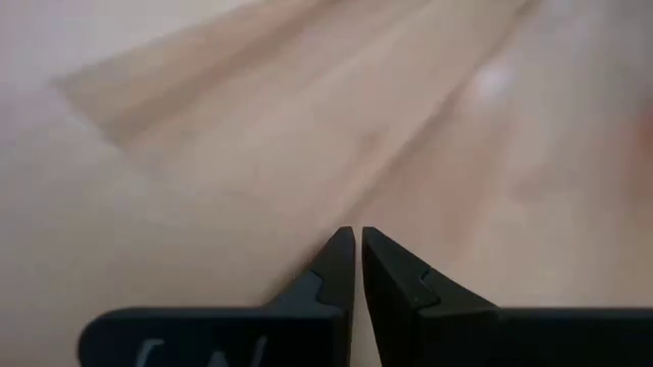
Q1. How much farther from the viewer is the point at [427, 153] than the point at [303, 209]?
A1. It's 1.3 inches deeper.

Q2. Looking from the camera, how much further away is the point at [313, 156] than the point at [229, 251]?
A2. About 1.0 inches.

Q3. Tell me the distance between the camera and the point at [263, 64].
A3. 5.3 inches or so.

Q4. The point at [0, 212] and the point at [458, 250]: which one is nearer to the camera?
A4. the point at [0, 212]

Q5. distance between the point at [0, 212] and the point at [313, 156]?
A5. About 3.7 inches.

